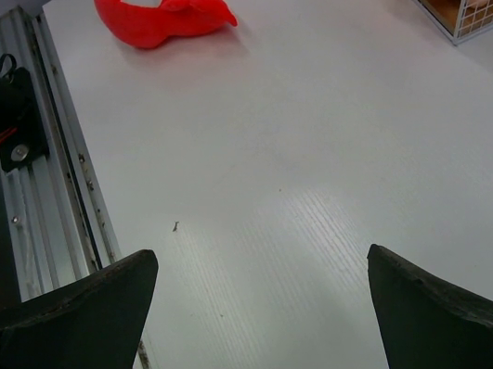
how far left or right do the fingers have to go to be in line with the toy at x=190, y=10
left: 10.0 centimeters
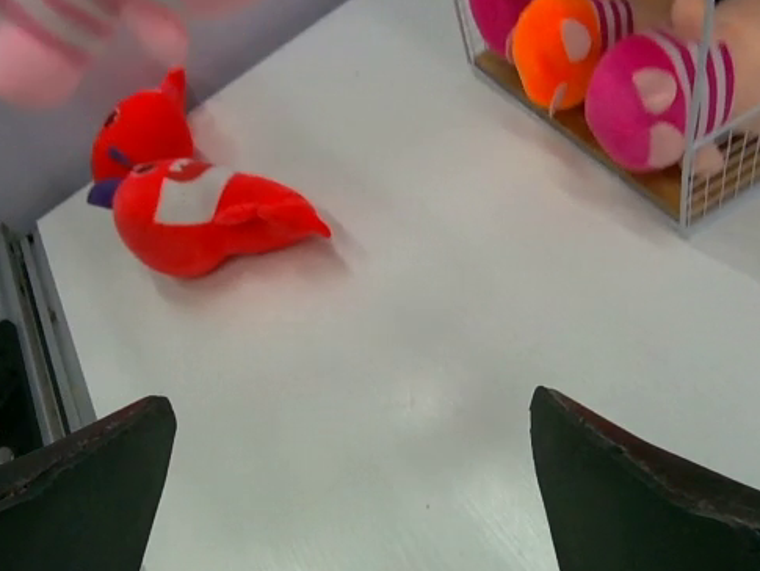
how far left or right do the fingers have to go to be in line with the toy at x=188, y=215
left: 14.7 centimeters
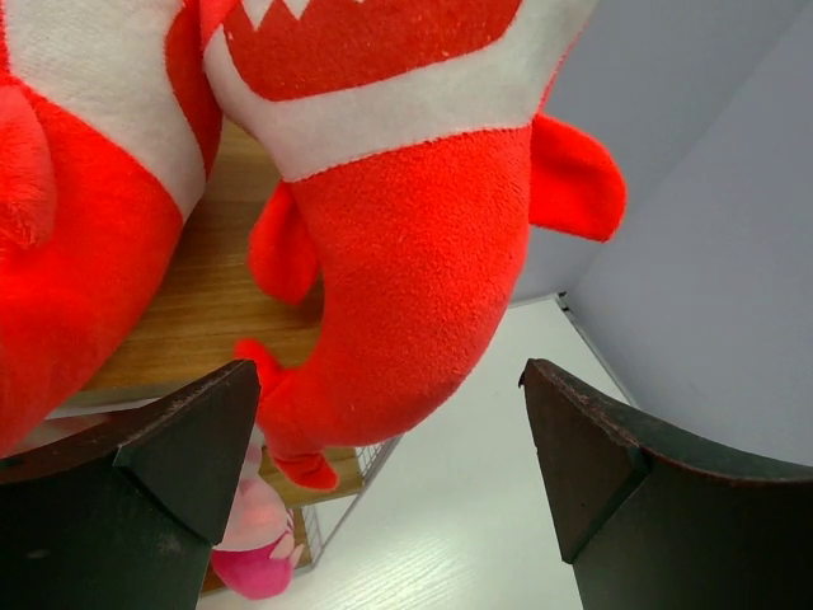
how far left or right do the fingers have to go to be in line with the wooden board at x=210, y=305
left: 7.2 centimeters
